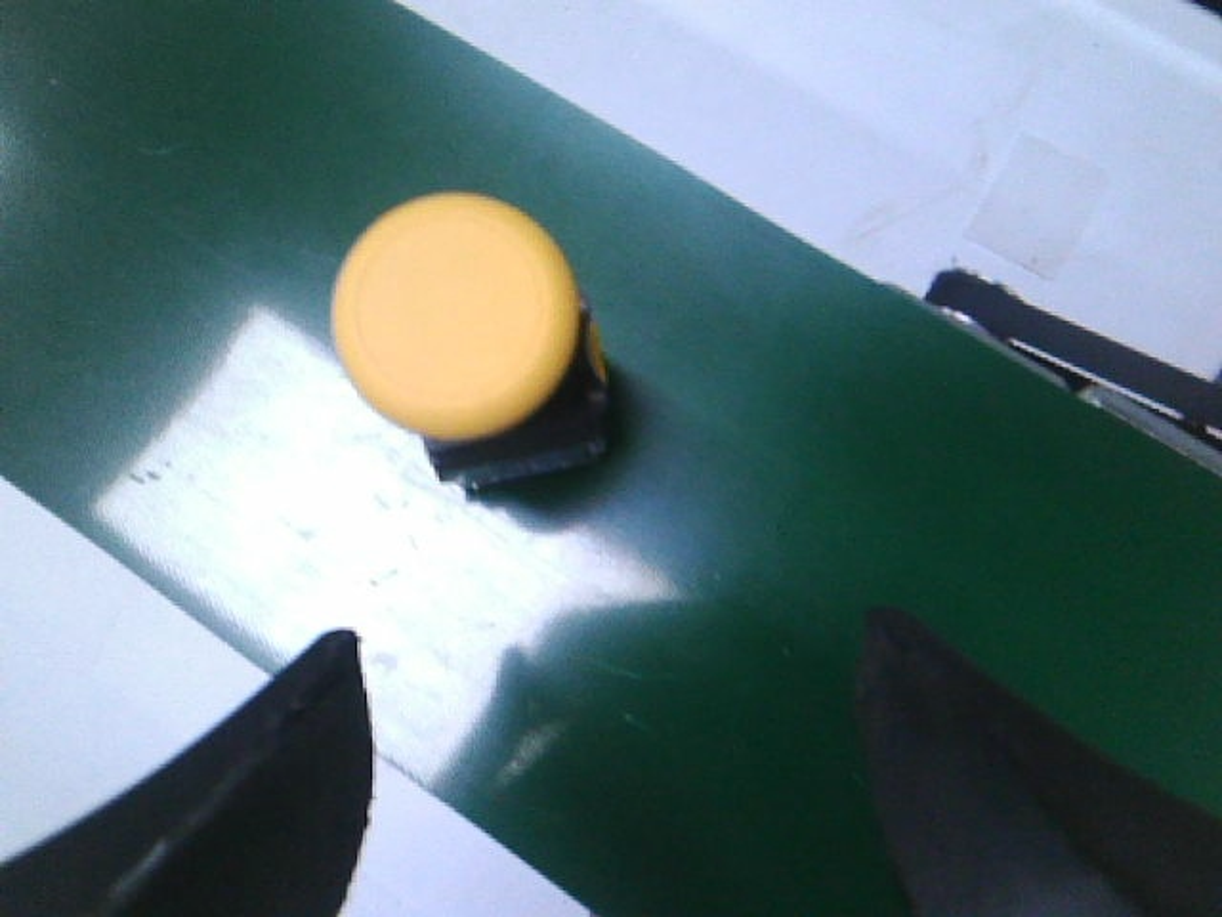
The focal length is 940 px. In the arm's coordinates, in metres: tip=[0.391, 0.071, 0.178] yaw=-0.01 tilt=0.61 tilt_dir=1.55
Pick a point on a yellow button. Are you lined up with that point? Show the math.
Yellow button: pixel (455, 316)
Going straight down, the gripper lands at: (625, 689)
Offset right in the image: about -0.025 m
Offset up in the image: about 0.056 m
Image right, in the arm's axes = (cos(yaw), sin(yaw)) = (cos(-0.01), sin(-0.01)) = (1.000, -0.010)
Image up, in the arm's axes = (-sin(yaw), cos(yaw)) = (0.010, 1.000)
Move = offset right * image right + offset up * image up = -0.025 * (1.000, -0.010) + 0.056 * (0.010, 1.000) = (-0.024, 0.056) m
Target = tip + move = (0.391, 0.071) + (-0.024, 0.056) = (0.367, 0.127) m
Distance to move = sqrt((-0.024)^2 + 0.056^2) = 0.061 m
Lined up (within 0.02 m)? 0.061 >= 0.02, so no
